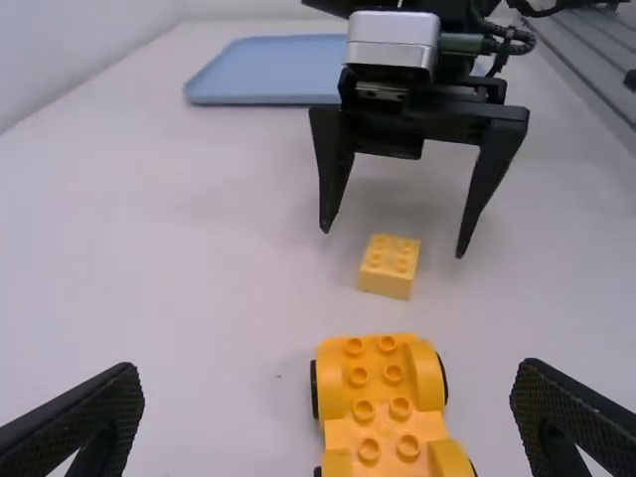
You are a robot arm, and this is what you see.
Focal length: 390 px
### How far back is point x=34, y=181 relative to point x=79, y=286, as seen by the camera? [mm]
104 millimetres

### How far from the camera would you say point x=95, y=18 is? [mm]
599 millimetres

### Not the pixel distance, the real one: how far is point x=95, y=18 from point x=446, y=244? [mm]
652 millimetres

### Estimate the distance between the camera and point x=121, y=446. [mm]
86 millimetres

### i need the depth for point x=147, y=194
[mm]
337 millimetres

### Judging from the image, how far is point x=376, y=261 from point x=121, y=446? [mm]
171 millimetres

### What's the z-distance of point x=446, y=244 from the camera? [mm]
277 millimetres

### Estimate depth: point x=376, y=261. [mm]
236 millimetres

